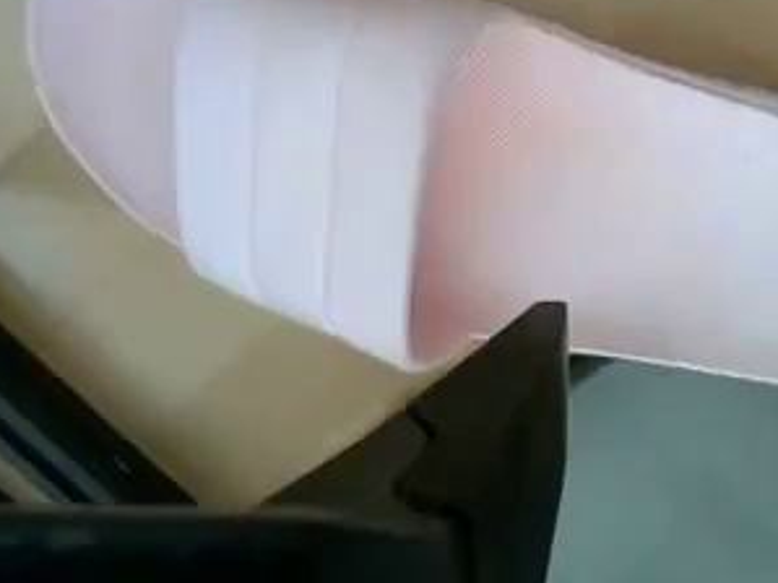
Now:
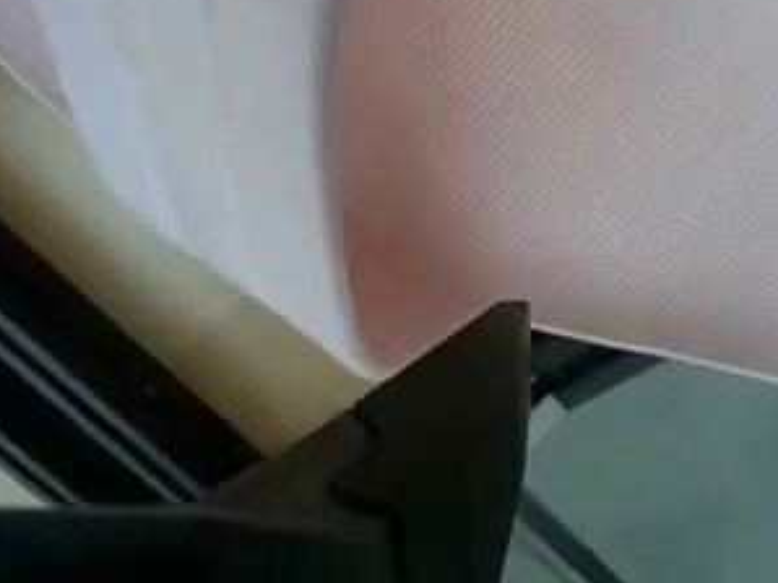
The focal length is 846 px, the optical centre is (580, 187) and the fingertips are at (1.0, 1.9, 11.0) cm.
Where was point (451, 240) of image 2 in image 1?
[463, 280]
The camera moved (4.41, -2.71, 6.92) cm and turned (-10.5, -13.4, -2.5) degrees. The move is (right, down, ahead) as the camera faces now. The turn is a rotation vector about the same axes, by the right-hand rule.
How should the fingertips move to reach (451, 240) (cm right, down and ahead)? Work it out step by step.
Match in image 1: (463, 280)
Lens distortion: small
Corrected for the turn = (463, 280) rotated by (10.5, 13.4, 2.5) degrees = (662, 123)
Parallax in x = 662 - 451 = 211 px
Pixels from centre = 662 - 580 = 82 px
Depth = (focal length × move right - pixels from centre × move ahead) / parallax = (846 × 4.41 - 82 × 6.92) / 211 = (3730.86 - 567.44) / 211 = 3163.42 / 211 = 15.0 cm
Right of the camera = (x - centre x) × depth / focal length = (451 - 580) × 15.0 / 846 = -2.3 cm
Down from the camera = (y - centre y) × depth / focal length = (240 - 187) × 15.0 / 846 = 0.9 cm
From the fingertips = (right, down, depth) - fingertips = (-2.3, 0.9, 15.0) - (1.0, 1.9, 11.0) = (-3.3, -1.0, 4.0) cm
Between the fingers? no
